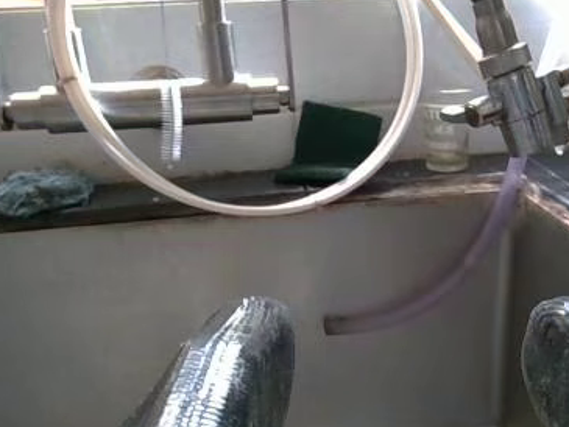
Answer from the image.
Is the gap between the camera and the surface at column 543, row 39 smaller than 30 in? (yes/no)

yes

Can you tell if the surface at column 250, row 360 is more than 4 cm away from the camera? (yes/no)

yes

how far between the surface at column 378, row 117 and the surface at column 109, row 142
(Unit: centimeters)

19

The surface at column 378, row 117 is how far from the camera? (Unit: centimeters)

47

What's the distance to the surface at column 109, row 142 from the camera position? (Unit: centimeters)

41

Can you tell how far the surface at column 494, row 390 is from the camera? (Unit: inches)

19

